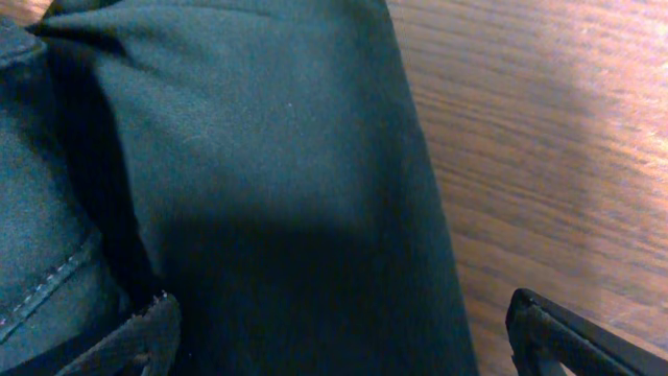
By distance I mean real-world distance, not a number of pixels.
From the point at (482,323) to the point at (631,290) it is 4.9 cm.
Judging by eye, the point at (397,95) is 12.8 cm from the camera.
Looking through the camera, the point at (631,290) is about 10.9 cm away.
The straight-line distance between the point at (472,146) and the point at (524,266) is 4.5 cm.
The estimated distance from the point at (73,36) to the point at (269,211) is 11.1 cm.
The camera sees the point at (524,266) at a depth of 11.4 cm.
